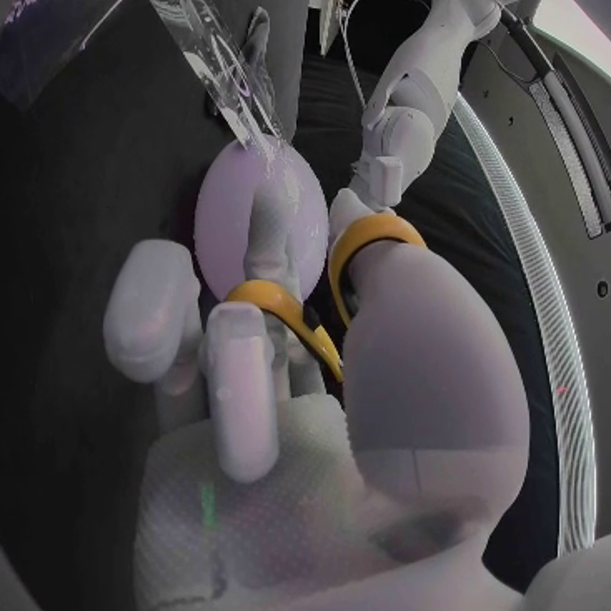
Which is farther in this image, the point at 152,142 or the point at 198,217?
the point at 198,217

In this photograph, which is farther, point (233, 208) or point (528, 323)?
point (528, 323)

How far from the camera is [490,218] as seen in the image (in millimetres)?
1231

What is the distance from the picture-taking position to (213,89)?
125 mm

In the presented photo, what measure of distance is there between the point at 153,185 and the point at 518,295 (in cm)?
171.0

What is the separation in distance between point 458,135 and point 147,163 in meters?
2.551

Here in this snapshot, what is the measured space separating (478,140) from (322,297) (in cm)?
211.3

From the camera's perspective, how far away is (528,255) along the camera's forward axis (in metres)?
1.036

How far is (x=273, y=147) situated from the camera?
18.2cm

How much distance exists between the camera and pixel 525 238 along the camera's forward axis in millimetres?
1065

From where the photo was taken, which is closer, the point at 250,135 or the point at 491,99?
the point at 250,135

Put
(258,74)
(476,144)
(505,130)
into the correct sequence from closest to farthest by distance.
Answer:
(258,74), (505,130), (476,144)

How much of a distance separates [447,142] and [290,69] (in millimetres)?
1821

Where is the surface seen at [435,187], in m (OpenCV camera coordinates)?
(0.853, -0.625, 1.242)

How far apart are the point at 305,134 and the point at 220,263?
1342mm

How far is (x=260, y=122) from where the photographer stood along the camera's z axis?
17.3cm

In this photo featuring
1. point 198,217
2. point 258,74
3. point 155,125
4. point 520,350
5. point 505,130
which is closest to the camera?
point 155,125

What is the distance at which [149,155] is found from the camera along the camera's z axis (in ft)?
0.489

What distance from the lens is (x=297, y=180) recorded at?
19.6 cm

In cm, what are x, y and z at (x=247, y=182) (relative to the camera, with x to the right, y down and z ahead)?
(-5.1, -8.3, 17.7)

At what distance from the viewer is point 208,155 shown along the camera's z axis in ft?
0.764

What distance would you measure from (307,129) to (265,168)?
137.4cm

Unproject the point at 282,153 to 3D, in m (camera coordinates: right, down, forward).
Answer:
(-0.023, -0.110, 0.187)
